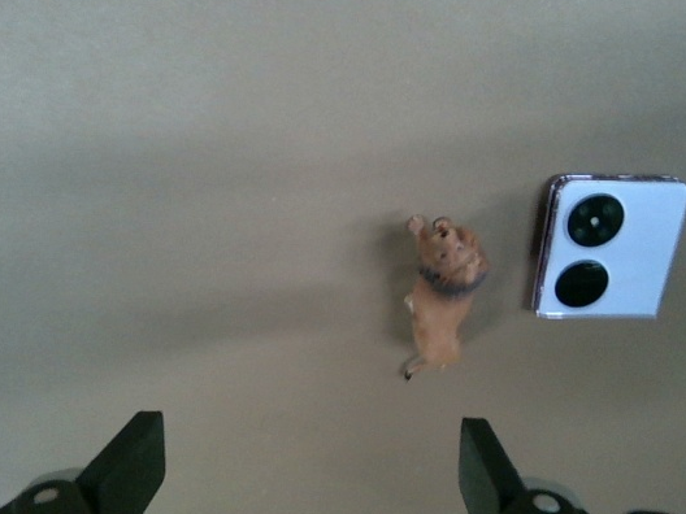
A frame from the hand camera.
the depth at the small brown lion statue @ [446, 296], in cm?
24.6 centimetres
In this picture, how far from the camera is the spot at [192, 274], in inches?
12.1 inches
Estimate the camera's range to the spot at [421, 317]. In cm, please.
26.7 centimetres
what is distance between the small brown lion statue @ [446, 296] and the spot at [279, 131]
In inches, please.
4.9 inches
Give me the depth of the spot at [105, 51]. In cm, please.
26.0 centimetres
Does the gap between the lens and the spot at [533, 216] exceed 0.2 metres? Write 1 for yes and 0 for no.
1
